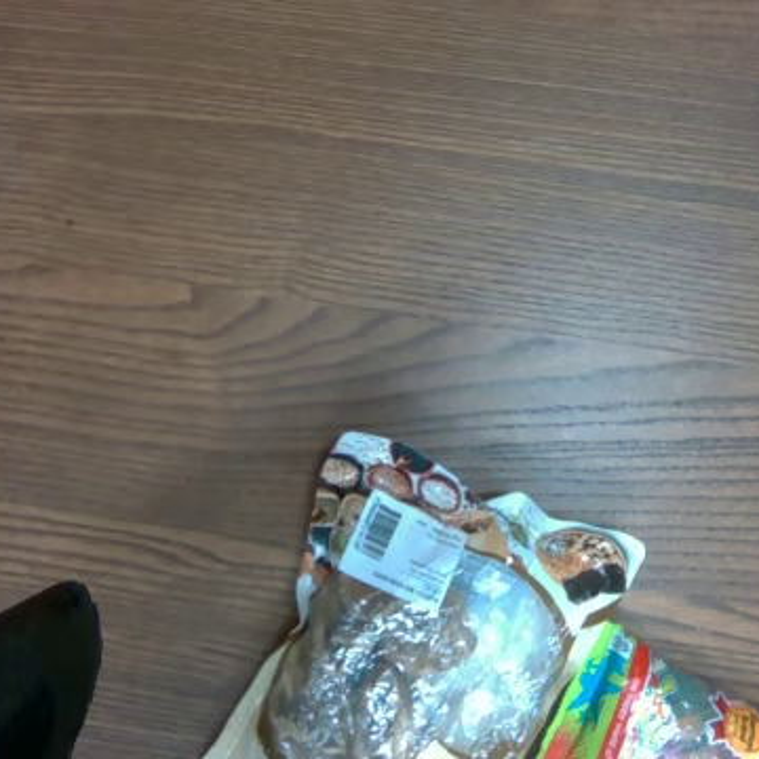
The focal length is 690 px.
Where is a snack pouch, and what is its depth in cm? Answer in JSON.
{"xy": [458, 589], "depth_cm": 30.3}
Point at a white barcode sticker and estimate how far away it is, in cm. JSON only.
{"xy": [401, 555], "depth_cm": 30.5}
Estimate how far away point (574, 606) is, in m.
0.313
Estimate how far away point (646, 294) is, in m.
0.354
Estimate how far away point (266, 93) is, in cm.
36.1
